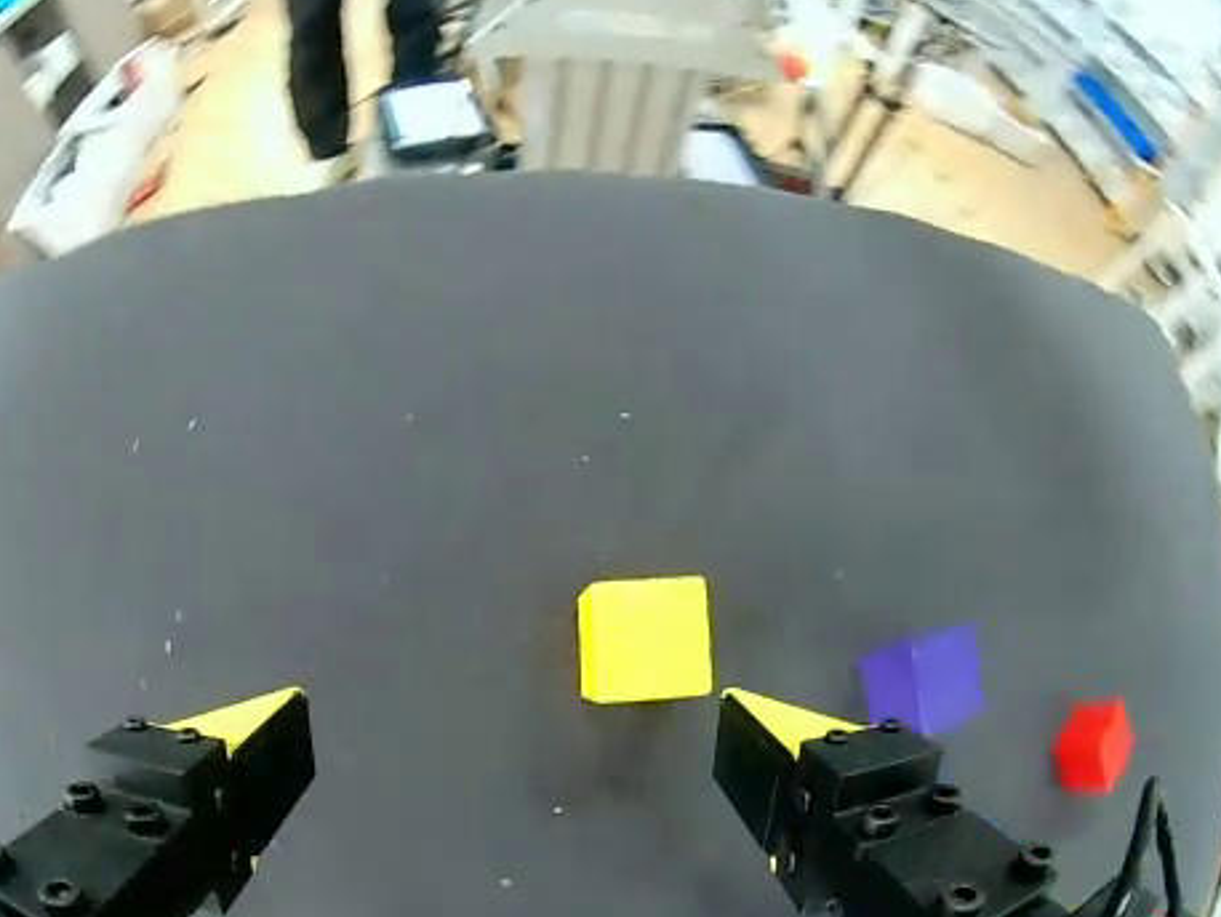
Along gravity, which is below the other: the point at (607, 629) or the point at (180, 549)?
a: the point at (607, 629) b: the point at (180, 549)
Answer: b: the point at (180, 549)
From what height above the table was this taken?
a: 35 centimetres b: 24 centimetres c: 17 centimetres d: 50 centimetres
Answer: c: 17 centimetres
